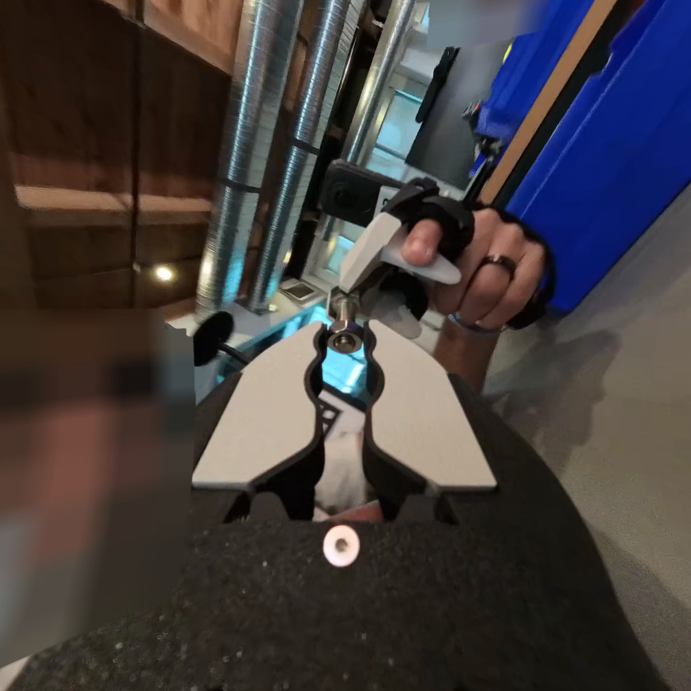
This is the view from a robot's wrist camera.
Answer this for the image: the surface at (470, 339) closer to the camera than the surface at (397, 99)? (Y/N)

Y

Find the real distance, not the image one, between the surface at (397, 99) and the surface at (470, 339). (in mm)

5482

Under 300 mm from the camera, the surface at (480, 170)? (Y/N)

N

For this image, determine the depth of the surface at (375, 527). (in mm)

52

